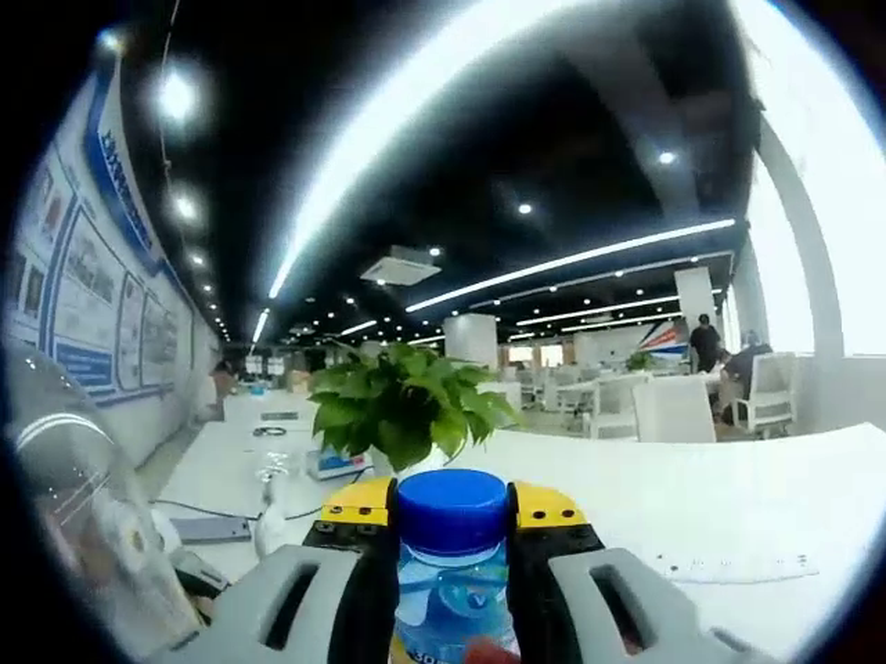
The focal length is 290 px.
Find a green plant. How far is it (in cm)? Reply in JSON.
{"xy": [398, 401], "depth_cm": 45.2}
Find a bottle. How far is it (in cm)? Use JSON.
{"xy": [453, 511], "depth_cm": 8.0}
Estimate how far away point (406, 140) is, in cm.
193.1
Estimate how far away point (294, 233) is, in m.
2.88
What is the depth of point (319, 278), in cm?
403.8
